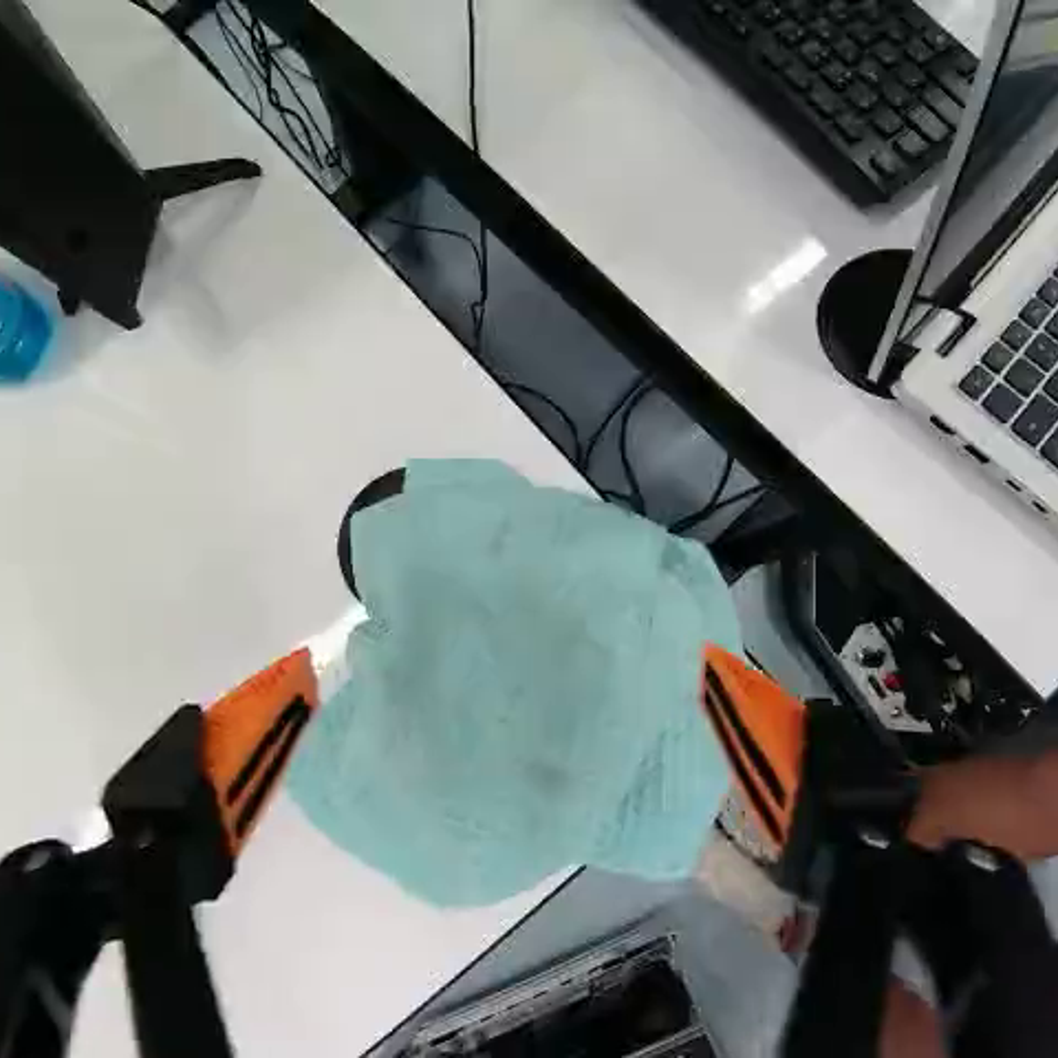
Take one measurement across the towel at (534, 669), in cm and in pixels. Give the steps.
True size ≈ 20.8 cm
Edge pixels: (475, 906), (578, 494)
Size in pixels = √((578 - 475)² + (906 - 494)²) = 425 px
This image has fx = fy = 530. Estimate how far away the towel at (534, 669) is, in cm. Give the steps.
Depth = focal length · true size / size in pixels = 530 · 20.8 / 425 = 25.9 cm
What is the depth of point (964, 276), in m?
0.269
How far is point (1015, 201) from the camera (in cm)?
24.9
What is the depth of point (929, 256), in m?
0.209
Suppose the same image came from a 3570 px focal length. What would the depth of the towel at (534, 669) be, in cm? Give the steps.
Depth = focal length · true size / size in pixels = 3570 · 20.8 / 425 = 174.7 cm
